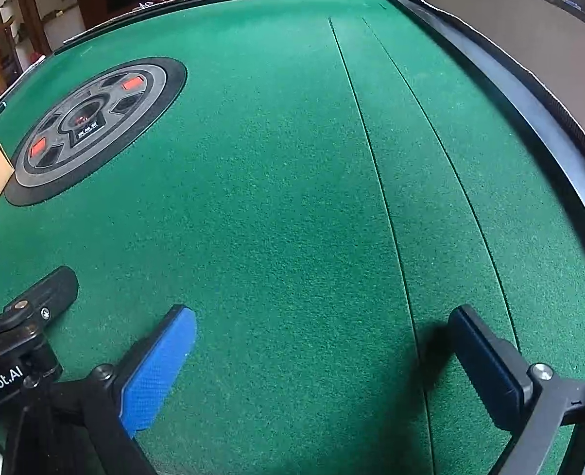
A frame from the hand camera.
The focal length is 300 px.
| pixel (352, 398) z-depth | 9.8 cm |
| more remote of pixel (524, 170) and pixel (378, 286) | pixel (524, 170) |
| closest to lens, pixel (506, 199) or pixel (290, 13) | pixel (506, 199) |
| more distant: pixel (163, 280) or pixel (363, 58) | pixel (363, 58) |
